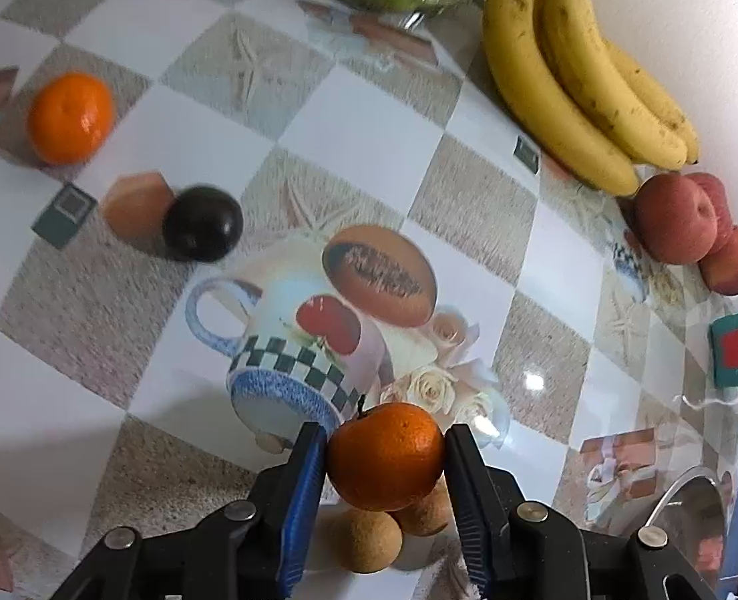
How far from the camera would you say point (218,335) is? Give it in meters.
0.138m
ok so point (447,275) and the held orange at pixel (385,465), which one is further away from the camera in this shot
point (447,275)
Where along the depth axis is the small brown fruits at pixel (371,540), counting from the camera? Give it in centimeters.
12.1cm
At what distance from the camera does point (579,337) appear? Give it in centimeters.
20.9cm
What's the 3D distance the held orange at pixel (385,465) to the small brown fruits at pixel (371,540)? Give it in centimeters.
4.3cm
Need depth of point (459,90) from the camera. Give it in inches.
8.6in
